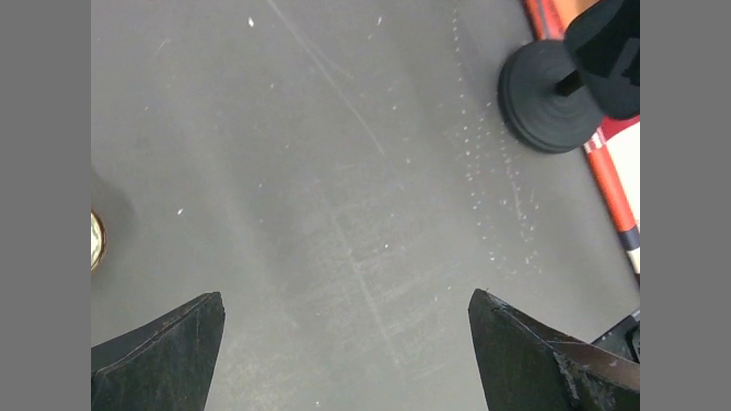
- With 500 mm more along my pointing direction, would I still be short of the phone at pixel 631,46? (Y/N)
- N.
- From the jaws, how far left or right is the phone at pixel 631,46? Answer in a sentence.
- The lateral move that lines the hand up with the phone at pixel 631,46 is 178 mm right.
